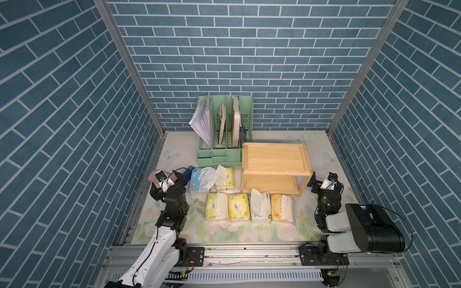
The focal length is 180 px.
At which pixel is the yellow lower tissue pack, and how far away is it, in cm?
(239, 207), 85.4 cm
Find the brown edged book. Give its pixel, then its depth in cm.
(222, 107), 107.4 cm
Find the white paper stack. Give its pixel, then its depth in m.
(201, 121), 0.923 m
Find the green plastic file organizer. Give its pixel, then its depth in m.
(222, 153), 1.021 m
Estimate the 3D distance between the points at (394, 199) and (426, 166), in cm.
20.4
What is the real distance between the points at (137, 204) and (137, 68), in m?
0.721
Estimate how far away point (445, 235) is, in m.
0.578
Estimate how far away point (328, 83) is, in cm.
99.8
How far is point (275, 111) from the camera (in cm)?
114.8
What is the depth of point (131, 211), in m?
0.925
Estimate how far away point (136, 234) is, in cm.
81.6
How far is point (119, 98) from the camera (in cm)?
84.3
